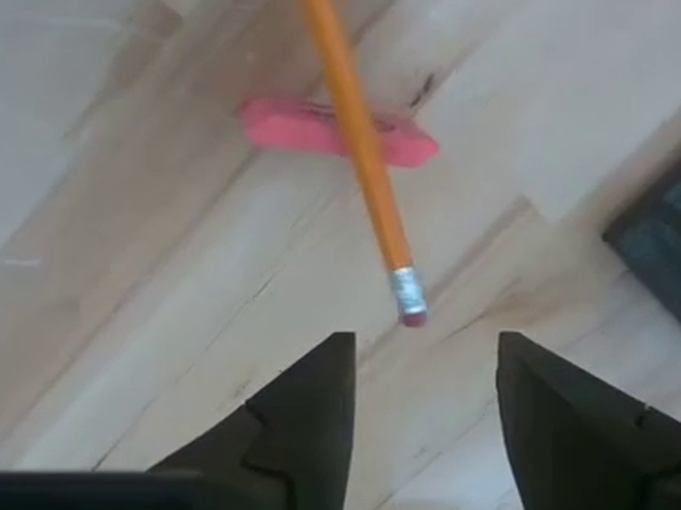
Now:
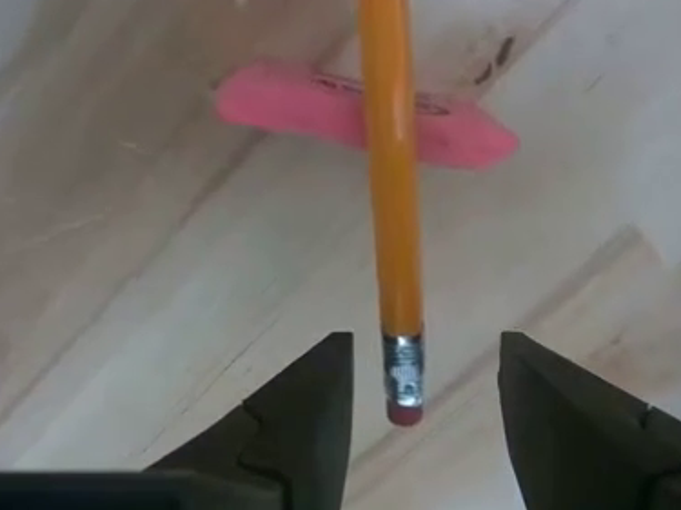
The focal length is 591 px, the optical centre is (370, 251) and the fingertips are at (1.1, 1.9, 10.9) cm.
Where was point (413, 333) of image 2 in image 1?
[407, 265]
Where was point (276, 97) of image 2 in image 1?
[282, 125]
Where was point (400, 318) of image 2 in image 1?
[395, 257]
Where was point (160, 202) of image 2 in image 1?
[193, 193]
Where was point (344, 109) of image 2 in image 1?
[329, 132]
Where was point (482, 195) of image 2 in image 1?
[417, 180]
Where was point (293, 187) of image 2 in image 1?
[286, 180]
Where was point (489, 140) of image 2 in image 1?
[422, 146]
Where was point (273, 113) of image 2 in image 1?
[284, 136]
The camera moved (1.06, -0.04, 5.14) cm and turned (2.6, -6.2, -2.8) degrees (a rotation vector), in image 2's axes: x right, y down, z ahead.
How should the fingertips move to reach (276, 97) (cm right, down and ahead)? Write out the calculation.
Same point in image 1: (282, 125)
Lens distortion: small
Without the rotation = (282, 125) rotated by (-2.6, 6.2, 2.8) degrees = (353, 151)
Parallax in x = 353 - 276 = 77 px
Pixels from centre = 353 - 370 = -17 px
Depth = (focal length · move right - pixels from centre · move ahead) / parallax = (591 · 1.06 - (-17) · 5.14) / 77 = (626.46 - (-87.38)) / 77 = 713.84 / 77 = 9.3 cm
Right of the camera = (x - centre x) · depth / focal length = (276 - 370) · 9.3 / 591 = -1.5 cm
Down from the camera = (y - centre y) · depth / focal length = (97 - 251) · 9.3 / 591 = -2.4 cm
Offset = (right, down, depth) - fingertips = (-1.5, -2.4, 9.3) - (1.1, 1.9, 10.9) = (-2.6, -4.3, -1.6) cm
Would the fingertips close on that exact spot? no
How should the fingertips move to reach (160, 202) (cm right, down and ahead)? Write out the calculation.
Same point in image 1: (193, 193)
Lens distortion: small
Without the rotation = (193, 193) rotated by (-2.6, 6.2, 2.8) degrees = (264, 214)
Parallax in x = 264 - 160 = 104 px
Pixels from centre = 264 - 370 = -106 px
Depth = (focal length · move right - pixels from centre · move ahead) / parallax = (591 · 1.06 - (-106) · 5.14) / 104 = (626.46 - (-544.84)) / 104 = 1171.3 / 104 = 11.3 cm
Right of the camera = (x - centre x) · depth / focal length = (160 - 370) · 11.3 / 591 = -4.0 cm
Down from the camera = (y - centre y) · depth / focal length = (202 - 251) · 11.3 / 591 = -0.9 cm
Offset = (right, down, depth) - fingertips = (-4.0, -0.9, 11.3) - (1.1, 1.9, 10.9) = (-5.1, -2.8, 0.4) cm
Would the fingertips close on that exact spot? no
